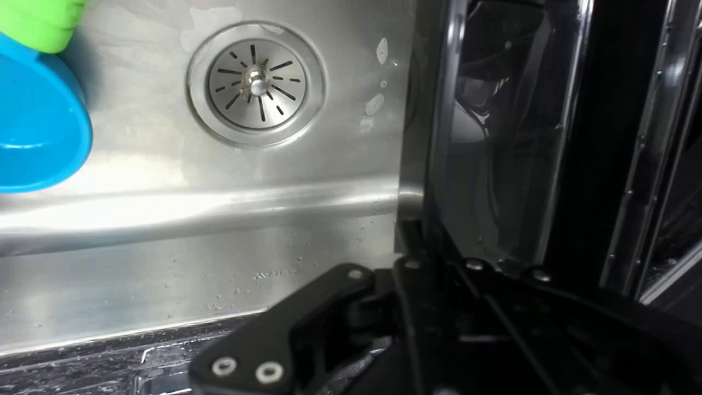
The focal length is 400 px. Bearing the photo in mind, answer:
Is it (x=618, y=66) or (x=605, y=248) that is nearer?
(x=618, y=66)

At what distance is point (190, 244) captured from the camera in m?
0.383

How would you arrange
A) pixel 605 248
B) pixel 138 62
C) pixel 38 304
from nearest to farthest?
pixel 605 248 < pixel 138 62 < pixel 38 304

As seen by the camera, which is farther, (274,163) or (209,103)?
(274,163)

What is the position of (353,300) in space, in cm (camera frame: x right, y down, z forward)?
(0.1, 2.8, 11.2)

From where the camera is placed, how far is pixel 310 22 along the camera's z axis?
30.8 cm

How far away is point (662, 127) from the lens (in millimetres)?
172

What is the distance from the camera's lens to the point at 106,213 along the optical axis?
0.376 meters

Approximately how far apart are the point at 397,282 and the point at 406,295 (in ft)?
0.046

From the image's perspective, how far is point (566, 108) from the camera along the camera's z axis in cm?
17.8

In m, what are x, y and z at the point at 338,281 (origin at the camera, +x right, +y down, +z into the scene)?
(-0.004, 0.023, 0.116)

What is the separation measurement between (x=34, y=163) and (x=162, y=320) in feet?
0.514

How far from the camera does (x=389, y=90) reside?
370 millimetres

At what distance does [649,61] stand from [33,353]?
41.8 centimetres

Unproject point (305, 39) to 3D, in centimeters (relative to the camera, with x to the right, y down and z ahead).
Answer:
(-3.6, -12.7, 31.7)

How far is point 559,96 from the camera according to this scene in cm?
17.7

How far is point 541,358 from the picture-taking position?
0.261ft

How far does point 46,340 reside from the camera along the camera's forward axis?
305 mm

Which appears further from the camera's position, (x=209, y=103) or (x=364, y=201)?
(x=364, y=201)

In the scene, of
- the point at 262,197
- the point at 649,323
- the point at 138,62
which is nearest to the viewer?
the point at 649,323

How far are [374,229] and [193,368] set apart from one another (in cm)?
35.0

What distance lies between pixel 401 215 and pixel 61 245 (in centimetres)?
34.5

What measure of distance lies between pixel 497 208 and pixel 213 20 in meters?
0.236
